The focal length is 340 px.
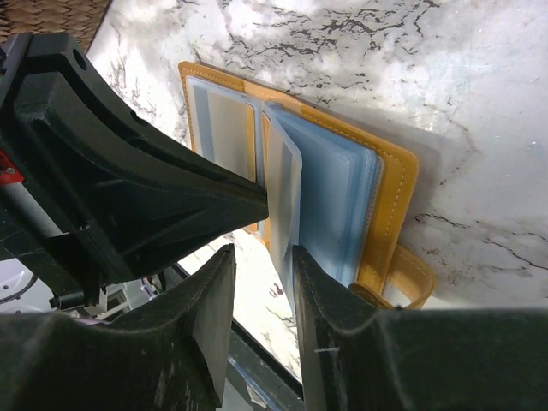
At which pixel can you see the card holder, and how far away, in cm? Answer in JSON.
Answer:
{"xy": [394, 205], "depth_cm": 12.1}

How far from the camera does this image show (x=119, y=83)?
31.7 centimetres

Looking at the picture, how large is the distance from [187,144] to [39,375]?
0.24 meters

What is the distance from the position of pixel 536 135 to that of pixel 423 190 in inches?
1.53

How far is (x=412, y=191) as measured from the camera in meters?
0.12

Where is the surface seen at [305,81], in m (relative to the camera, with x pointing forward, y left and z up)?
(0.145, -0.012, 0.055)

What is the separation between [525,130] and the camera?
9.2cm

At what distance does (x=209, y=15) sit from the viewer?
0.577ft

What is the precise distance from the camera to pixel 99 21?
287 mm

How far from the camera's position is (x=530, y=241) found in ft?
0.34

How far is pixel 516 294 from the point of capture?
0.11 metres

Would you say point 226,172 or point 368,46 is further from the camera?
point 226,172

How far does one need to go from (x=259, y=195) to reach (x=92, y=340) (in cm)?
14.4

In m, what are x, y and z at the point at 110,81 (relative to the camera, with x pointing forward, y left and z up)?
(0.335, 0.168, 0.127)

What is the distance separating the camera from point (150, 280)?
0.53m

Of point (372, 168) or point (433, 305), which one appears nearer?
point (372, 168)

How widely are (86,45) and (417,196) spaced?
35.3 centimetres

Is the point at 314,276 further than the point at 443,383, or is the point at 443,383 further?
the point at 314,276

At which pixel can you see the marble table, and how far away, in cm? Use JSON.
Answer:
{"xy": [479, 77], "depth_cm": 9.5}
